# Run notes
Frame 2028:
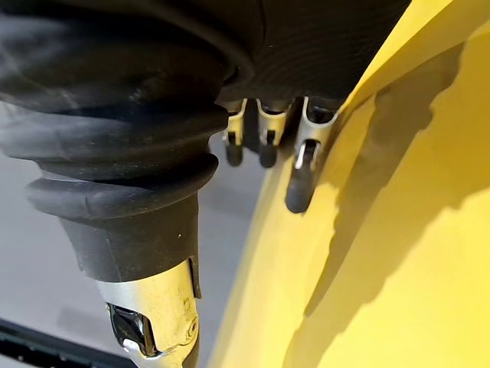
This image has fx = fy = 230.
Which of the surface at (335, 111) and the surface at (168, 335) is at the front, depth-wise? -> The surface at (168, 335) sits closer.
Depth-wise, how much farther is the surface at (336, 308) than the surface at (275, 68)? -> By about 4.6 cm.
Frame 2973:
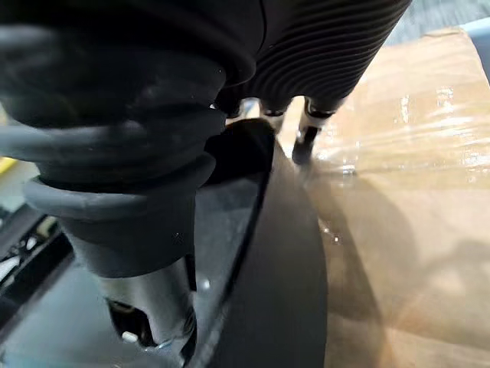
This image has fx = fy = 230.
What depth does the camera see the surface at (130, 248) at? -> Approximately 6.2 cm.
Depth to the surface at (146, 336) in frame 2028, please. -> 8.0 cm.
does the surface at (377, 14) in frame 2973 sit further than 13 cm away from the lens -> no
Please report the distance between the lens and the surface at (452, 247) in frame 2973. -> Approximately 11.8 cm.
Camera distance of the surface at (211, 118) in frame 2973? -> 6.1 cm or so.
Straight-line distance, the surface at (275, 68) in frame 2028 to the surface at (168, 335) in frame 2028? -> roughly 9.6 cm
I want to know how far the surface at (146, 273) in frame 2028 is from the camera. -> It's roughly 7.0 cm from the lens.
